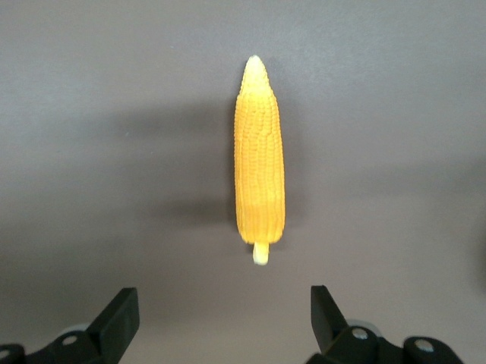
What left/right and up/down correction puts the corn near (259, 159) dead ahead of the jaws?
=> Right: 1.0 in / up: 2.7 in.
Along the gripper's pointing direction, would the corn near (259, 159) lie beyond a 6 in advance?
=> No.
